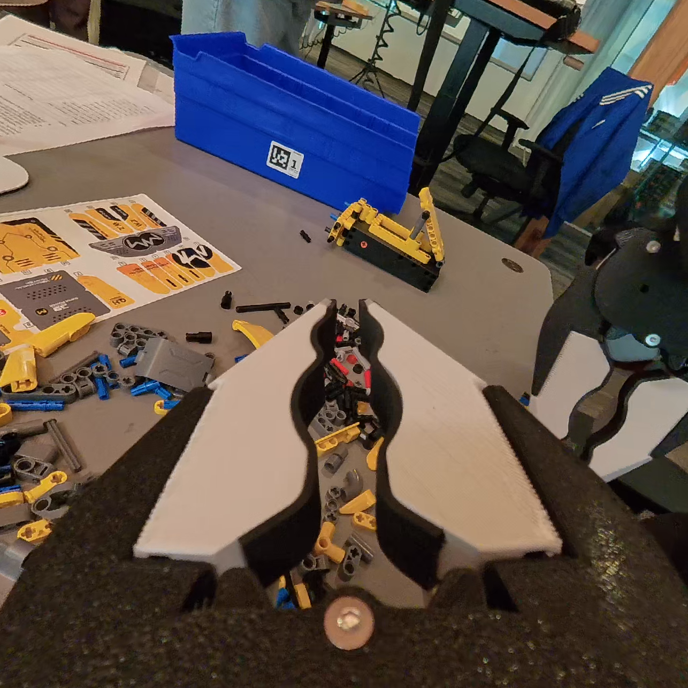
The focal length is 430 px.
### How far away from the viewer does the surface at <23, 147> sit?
The camera is 15 inches from the surface at <23, 147>.

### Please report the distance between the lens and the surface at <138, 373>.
Around 10 inches.

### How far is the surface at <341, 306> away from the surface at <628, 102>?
Straight line: 87 inches.

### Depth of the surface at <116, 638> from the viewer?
The surface at <116, 638> sits about 2 inches away.

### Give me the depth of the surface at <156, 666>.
Around 2 inches.

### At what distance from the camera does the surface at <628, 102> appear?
About 74 inches.

